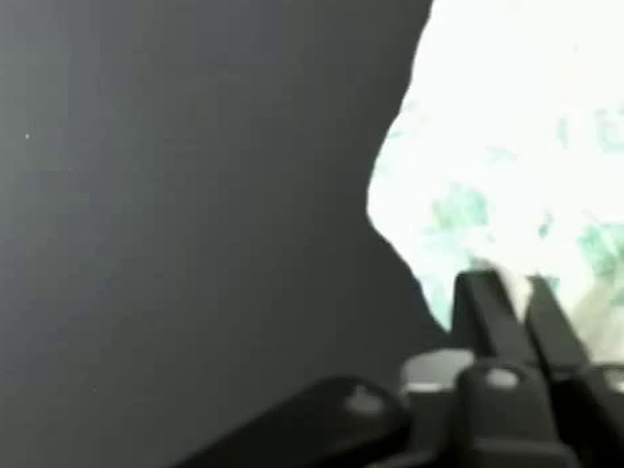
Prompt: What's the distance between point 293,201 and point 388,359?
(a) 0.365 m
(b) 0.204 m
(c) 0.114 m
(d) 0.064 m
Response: (d) 0.064 m

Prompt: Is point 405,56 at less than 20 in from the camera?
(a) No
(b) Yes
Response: (b) Yes

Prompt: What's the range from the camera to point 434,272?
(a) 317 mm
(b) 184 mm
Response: (b) 184 mm

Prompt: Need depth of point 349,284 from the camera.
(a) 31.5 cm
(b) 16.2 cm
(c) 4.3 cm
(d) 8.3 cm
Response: (a) 31.5 cm

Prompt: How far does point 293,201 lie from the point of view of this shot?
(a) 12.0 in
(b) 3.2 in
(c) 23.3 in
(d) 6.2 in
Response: (a) 12.0 in

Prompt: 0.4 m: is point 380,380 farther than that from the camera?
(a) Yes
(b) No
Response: (b) No

